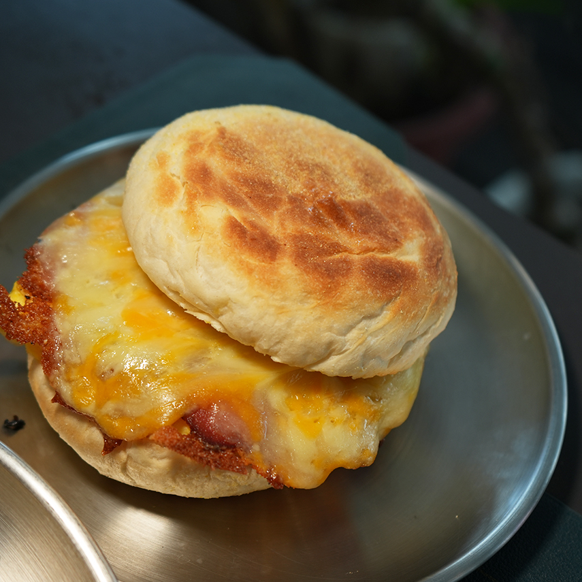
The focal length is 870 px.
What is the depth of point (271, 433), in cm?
22.1
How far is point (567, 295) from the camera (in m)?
0.325
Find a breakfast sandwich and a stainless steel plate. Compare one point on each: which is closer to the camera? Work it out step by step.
Breakfast sandwich: pixel (235, 306), depth ≈ 21.3 cm
Stainless steel plate: pixel (293, 531), depth ≈ 23.8 cm
Compare the depths: 21.3 < 23.8
Answer: breakfast sandwich
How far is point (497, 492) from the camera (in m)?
0.245
